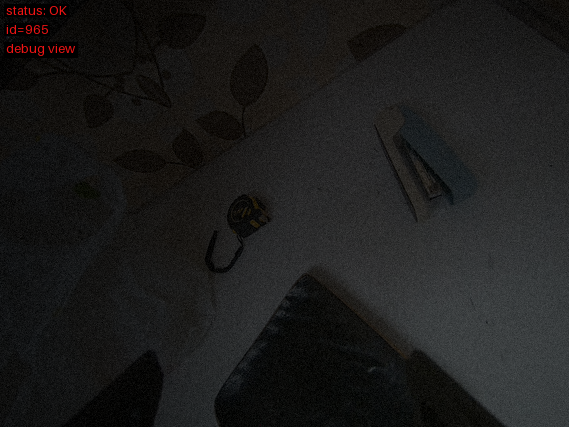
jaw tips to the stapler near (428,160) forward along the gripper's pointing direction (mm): 230
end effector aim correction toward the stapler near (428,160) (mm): right by 168, then up by 5
